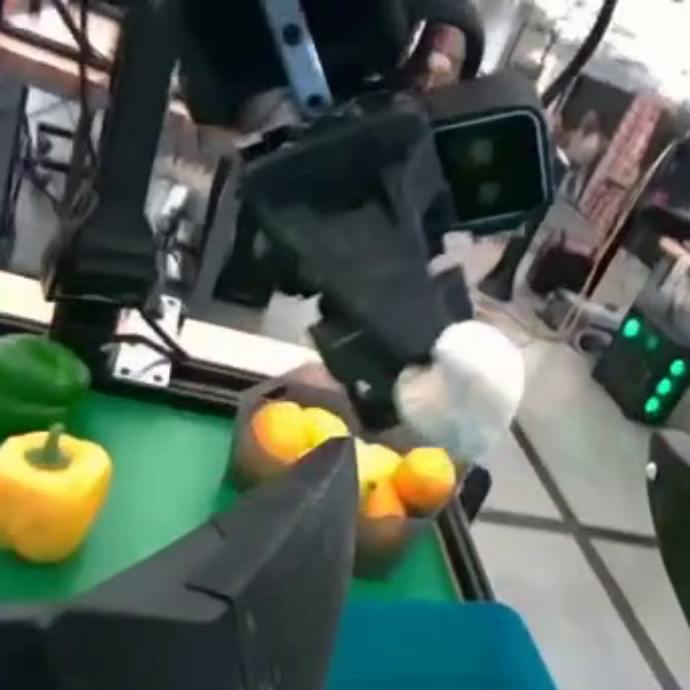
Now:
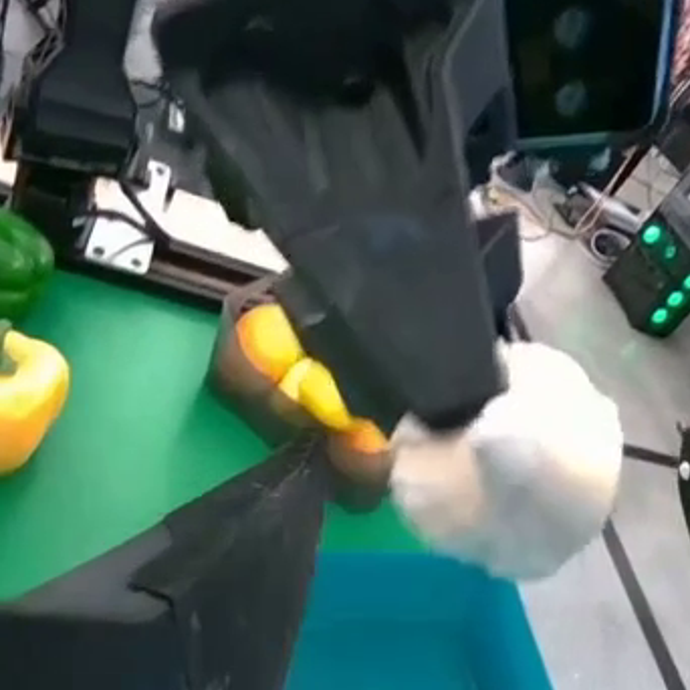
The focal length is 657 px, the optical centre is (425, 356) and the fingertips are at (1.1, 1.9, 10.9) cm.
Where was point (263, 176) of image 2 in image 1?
[312, 250]
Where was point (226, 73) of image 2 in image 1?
[284, 201]
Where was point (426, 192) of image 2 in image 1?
[402, 247]
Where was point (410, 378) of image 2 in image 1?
[404, 335]
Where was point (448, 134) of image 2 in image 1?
[411, 216]
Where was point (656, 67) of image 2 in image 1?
[540, 168]
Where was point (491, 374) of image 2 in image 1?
[446, 324]
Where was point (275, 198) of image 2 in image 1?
[319, 261]
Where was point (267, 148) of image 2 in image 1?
[311, 236]
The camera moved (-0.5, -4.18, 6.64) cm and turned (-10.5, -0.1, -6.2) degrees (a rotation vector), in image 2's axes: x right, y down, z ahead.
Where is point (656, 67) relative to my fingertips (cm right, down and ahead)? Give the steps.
Same point in image 1: (540, 168)
Lens distortion: small
With the camera's turn undone = (540, 168) rotated by (10.5, 0.1, 6.2) degrees = (577, 44)
Shift in x = 577 - 656 = -79 px
Pixels from centre = 577 - 425 = 152 px
Depth = (focal length * move right - pixels from centre * move ahead) / shift = (657 * (-0.5) - 152 * 6.64) / (-79) = (-328.5 - 1009.28) / (-79) = -1337.78 / (-79) = 16.9 cm
Right of the camera = (x - centre x) * depth / focal length = (656 - 425) * 16.9 / 657 = 5.9 cm
Down from the camera = (y - centre y) * depth / focal length = (67 - 356) * 16.9 / 657 = -7.4 cm
From the fingertips = (right, down, depth) - fingertips = (5.9, -7.4, 16.9) - (1.1, 1.9, 10.9) = (4.8, -9.3, 6.0) cm
Between the fingers? no
